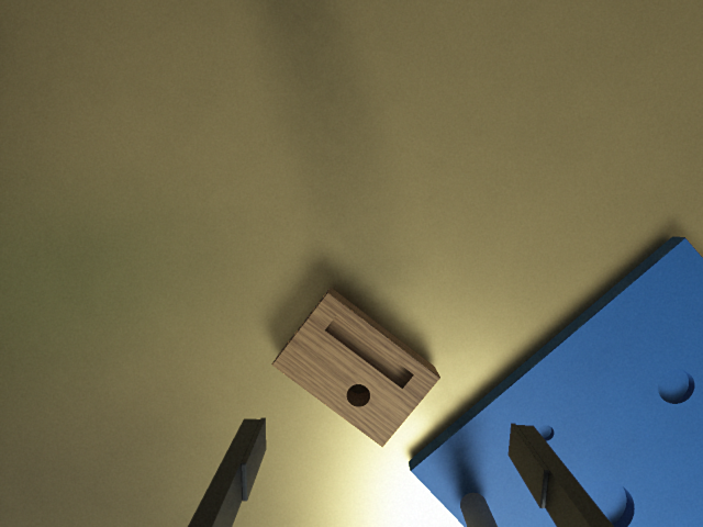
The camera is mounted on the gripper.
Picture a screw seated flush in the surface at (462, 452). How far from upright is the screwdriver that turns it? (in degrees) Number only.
0
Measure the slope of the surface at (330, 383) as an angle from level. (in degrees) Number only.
0
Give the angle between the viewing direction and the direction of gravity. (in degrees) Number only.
6
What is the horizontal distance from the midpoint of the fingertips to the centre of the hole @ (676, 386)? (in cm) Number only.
17.7
